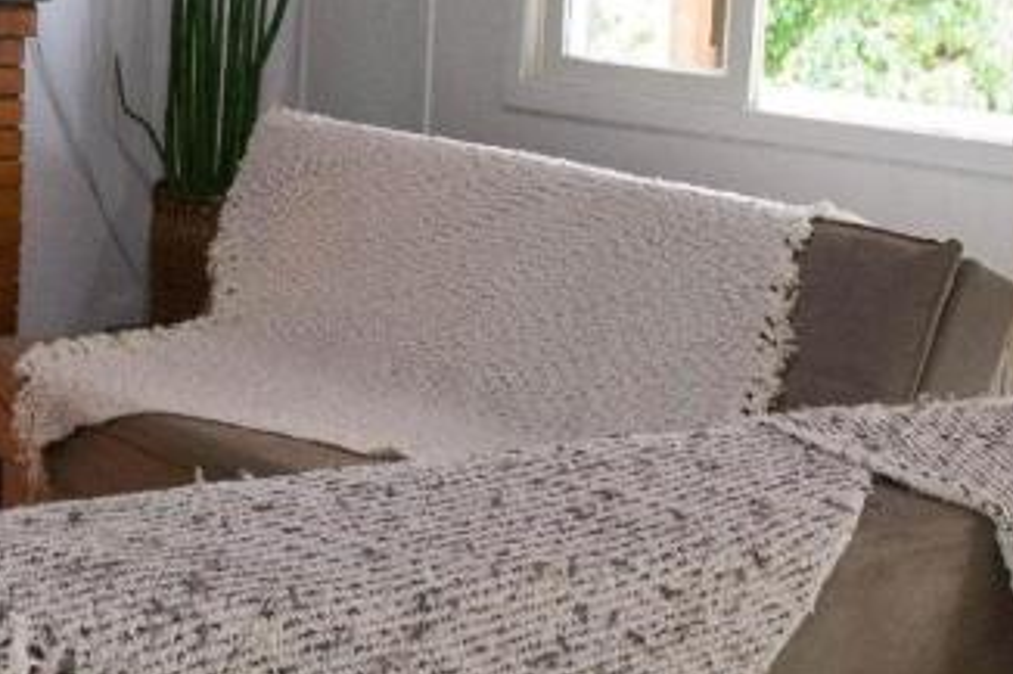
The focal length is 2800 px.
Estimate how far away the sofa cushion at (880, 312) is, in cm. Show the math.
Edges: (884, 228), (849, 406)
Real size ≈ 28.4 cm
Size in pixels = √((884 - 849)² + (406 - 228)²) = 181 px
Depth = focal length · real size / size in pixels = 2800 · 28.4 / 181 = 439.3 cm
